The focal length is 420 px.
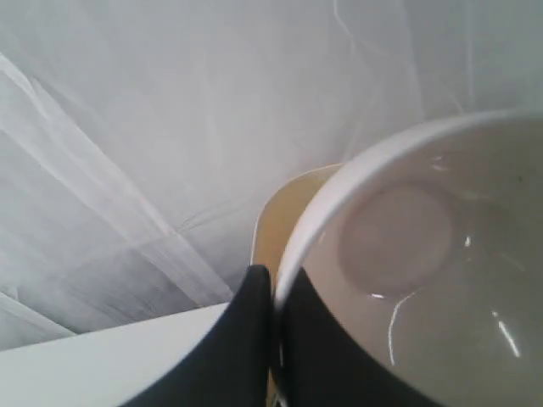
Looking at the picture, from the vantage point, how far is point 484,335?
6.10 inches

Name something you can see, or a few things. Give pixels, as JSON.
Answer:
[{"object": "small white bowl", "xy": [424, 255]}]

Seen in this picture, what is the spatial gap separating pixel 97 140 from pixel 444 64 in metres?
0.302

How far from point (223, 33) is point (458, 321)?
0.247 metres

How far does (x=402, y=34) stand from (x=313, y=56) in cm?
6.7

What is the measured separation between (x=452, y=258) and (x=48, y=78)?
0.320 m

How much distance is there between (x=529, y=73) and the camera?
346 millimetres

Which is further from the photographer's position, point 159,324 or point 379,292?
point 159,324

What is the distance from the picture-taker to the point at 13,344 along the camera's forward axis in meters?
0.620

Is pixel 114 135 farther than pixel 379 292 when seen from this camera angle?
Yes

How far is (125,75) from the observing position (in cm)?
33.4

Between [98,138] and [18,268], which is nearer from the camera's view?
[98,138]

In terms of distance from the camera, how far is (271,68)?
0.331 metres

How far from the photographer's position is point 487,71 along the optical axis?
34.2 centimetres

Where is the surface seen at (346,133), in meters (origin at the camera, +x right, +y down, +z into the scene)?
(0.069, -0.046, 0.377)

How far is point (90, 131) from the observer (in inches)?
14.62

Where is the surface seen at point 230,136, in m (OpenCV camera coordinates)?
(-0.036, -0.044, 0.378)

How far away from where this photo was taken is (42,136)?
1.228 ft
